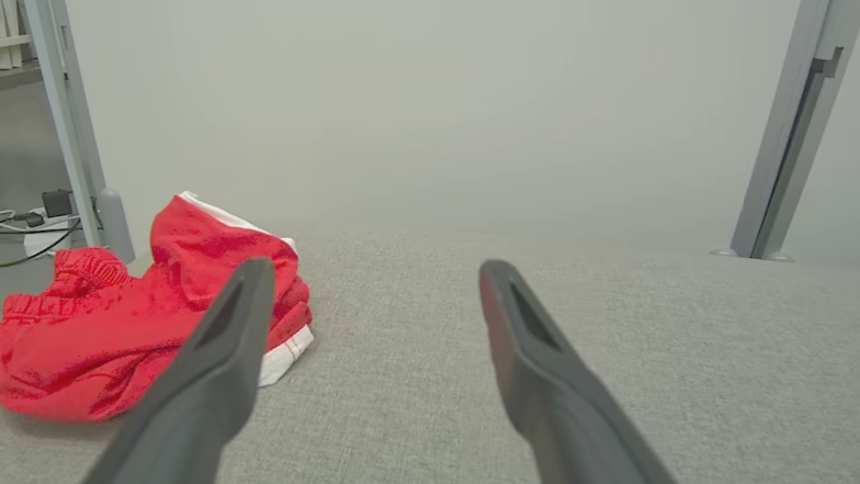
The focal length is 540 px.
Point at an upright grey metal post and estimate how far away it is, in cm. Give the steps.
Location: (799, 79)
Edge pixels: (786, 47), (847, 64)
Apparent span = √((847 - 786)² + (64 - 47)²) = 63 px
Actual span ≈ 7.2 cm
Distance from the camera = focal length × actual span / apparent span = 540 × 7.2 / 63 = 61.7 cm
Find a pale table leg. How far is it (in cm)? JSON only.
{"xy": [53, 57], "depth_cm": 88.1}
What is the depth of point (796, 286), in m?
0.387
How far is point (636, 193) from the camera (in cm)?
71.6
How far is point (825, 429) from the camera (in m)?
0.256
